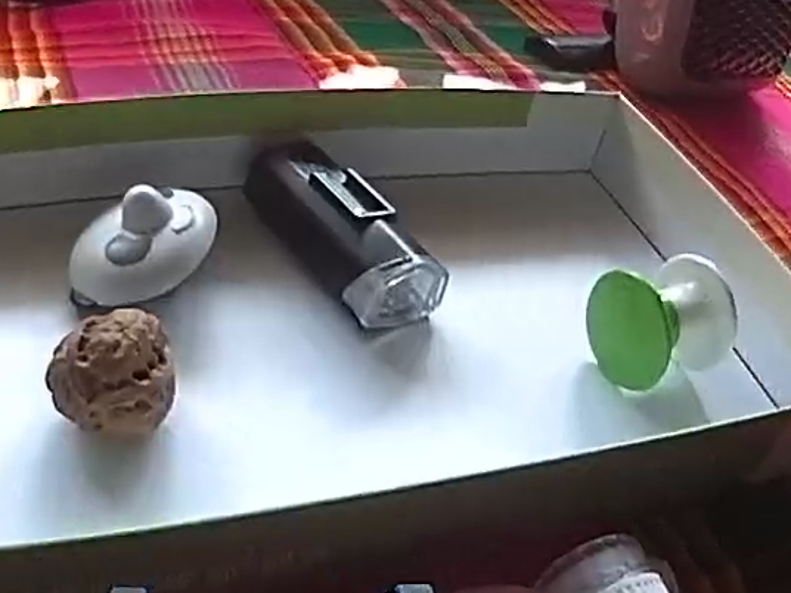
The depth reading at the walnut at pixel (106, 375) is 191 mm.
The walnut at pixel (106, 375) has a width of 28 mm.
